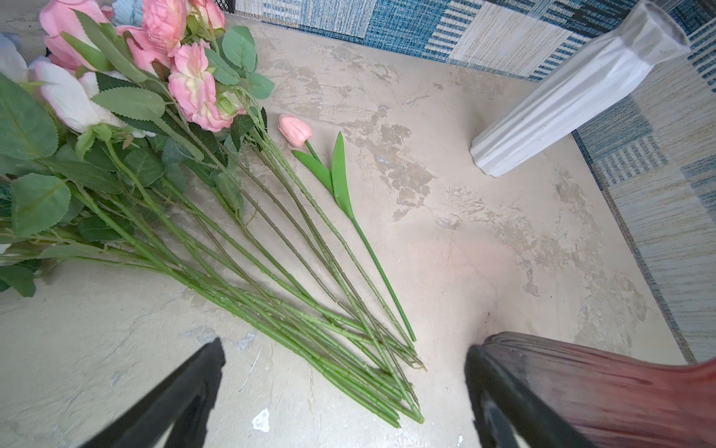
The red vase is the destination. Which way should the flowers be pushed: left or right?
right
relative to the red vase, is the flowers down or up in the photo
up
